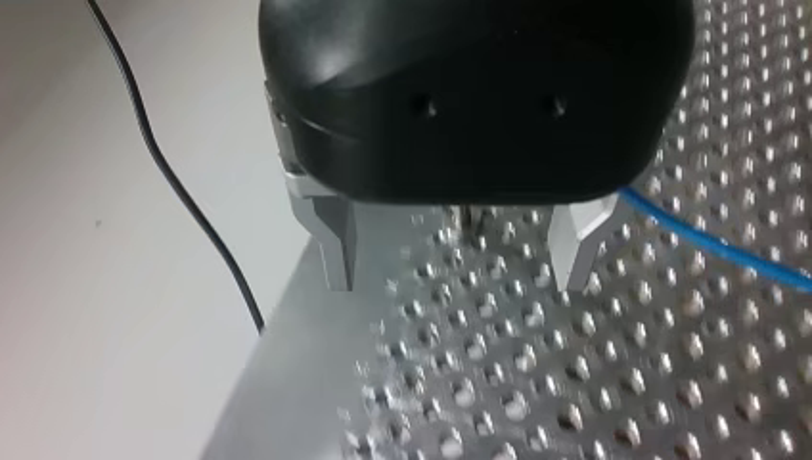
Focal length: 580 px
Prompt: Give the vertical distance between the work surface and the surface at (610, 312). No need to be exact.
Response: It's 0 mm up.

